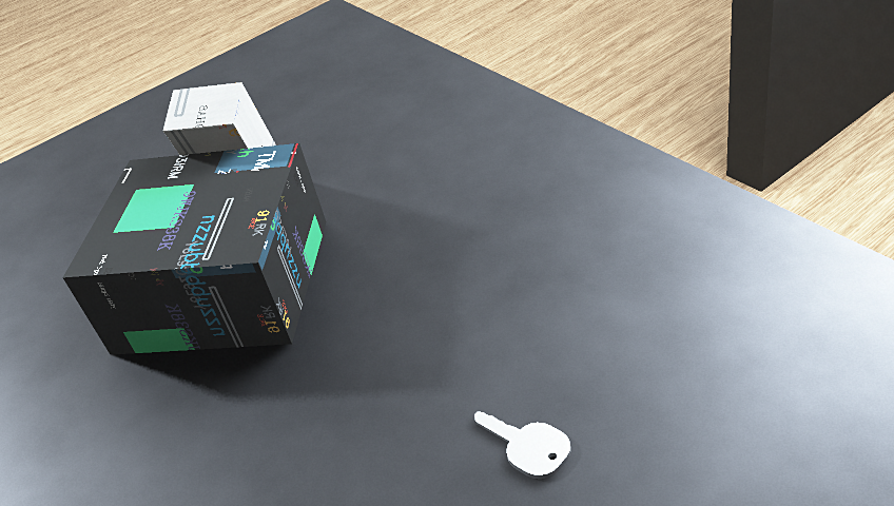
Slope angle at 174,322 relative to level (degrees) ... 90 degrees
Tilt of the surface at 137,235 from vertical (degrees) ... 90 degrees
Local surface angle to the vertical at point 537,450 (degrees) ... 90 degrees
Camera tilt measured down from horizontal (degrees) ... 40 degrees
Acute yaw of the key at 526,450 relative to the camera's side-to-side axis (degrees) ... 41 degrees
